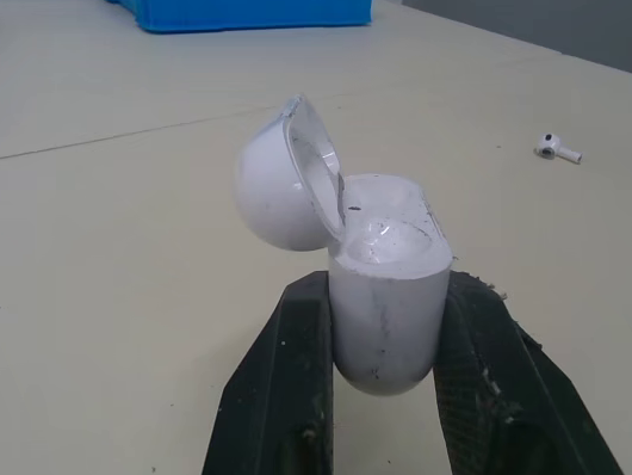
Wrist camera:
<question>whats closer to the camera the white earbud case at x=384, y=284 or the loose earbud at x=556, y=147
[A] the loose earbud [B] the white earbud case</question>
<answer>B</answer>
<question>whats closer to the camera the point at x=421, y=291 or the point at x=589, y=174
[A] the point at x=421, y=291 [B] the point at x=589, y=174</question>
<answer>A</answer>
<question>whats closer to the camera the point at x=557, y=60 or the point at x=465, y=289
[A] the point at x=465, y=289 [B] the point at x=557, y=60</question>
<answer>A</answer>
<question>What depth does the camera see the point at x=391, y=314 at?
[A] 3.8 cm [B] 14.0 cm [C] 2.0 cm [D] 7.3 cm</question>
<answer>D</answer>
<question>In this picture, how far from the camera is the point at x=251, y=383?
[A] 6.6 cm [B] 11.5 cm [C] 3.7 cm [D] 2.1 cm</question>
<answer>A</answer>
<question>How far into the scene is the point at x=318, y=221, counting from the camera?
[A] 7.5 cm [B] 4.7 cm [C] 11.7 cm</question>
<answer>A</answer>
<question>How far is the loose earbud at x=556, y=147 from the white earbud case at x=384, y=284?
[A] 45.7 cm [B] 13.0 cm [C] 30.1 cm [D] 19.8 cm</question>
<answer>C</answer>
